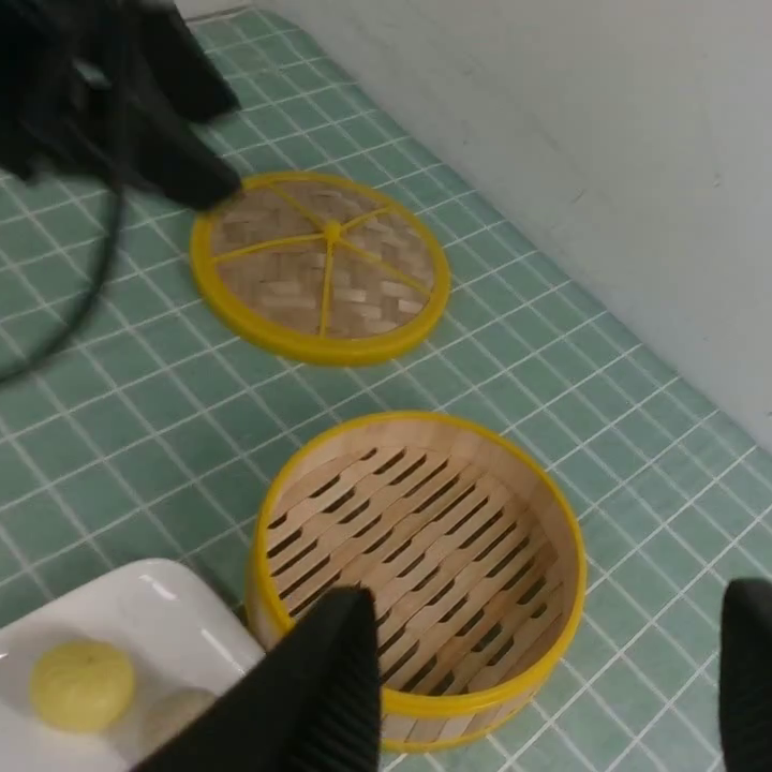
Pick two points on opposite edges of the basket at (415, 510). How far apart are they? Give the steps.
Real size: about 22.2 cm
Edge pixels: (288, 461), (547, 677)
Size in pixels = sqrt((547 - 288)^2 + (677 - 461)^2) = 337 px
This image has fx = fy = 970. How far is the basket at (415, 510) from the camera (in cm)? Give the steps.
Depth = focal length * real size / size in pixels = 970 * 22.2 / 337 = 63.9 cm
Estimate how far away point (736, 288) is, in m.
0.857
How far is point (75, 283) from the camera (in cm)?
79.8
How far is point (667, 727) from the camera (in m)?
0.688
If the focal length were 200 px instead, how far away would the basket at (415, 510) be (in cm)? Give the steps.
Depth = focal length * real size / size in pixels = 200 * 22.2 / 337 = 13.2 cm
